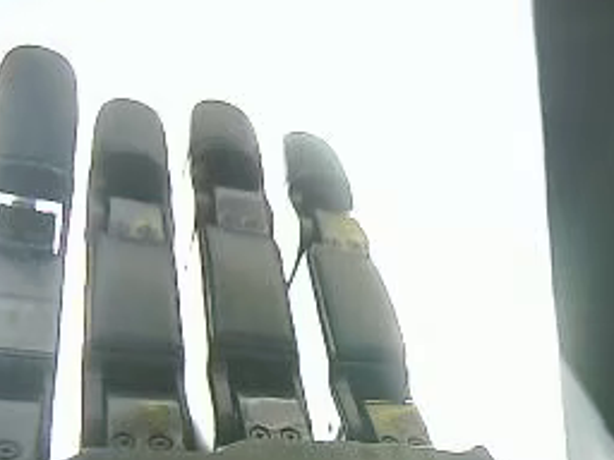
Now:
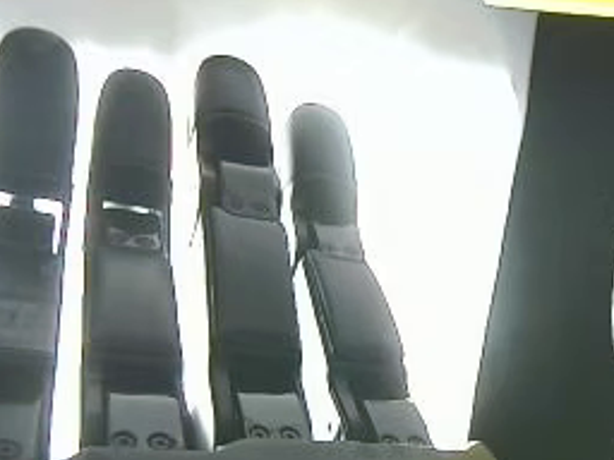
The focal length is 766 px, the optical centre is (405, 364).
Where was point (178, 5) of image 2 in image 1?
out of view
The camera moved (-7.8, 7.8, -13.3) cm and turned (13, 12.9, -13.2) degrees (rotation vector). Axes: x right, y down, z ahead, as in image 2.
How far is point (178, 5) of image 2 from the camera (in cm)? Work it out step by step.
In image 1: out of view, so can't triangulate
Estimated depth ≈ 40.5 cm
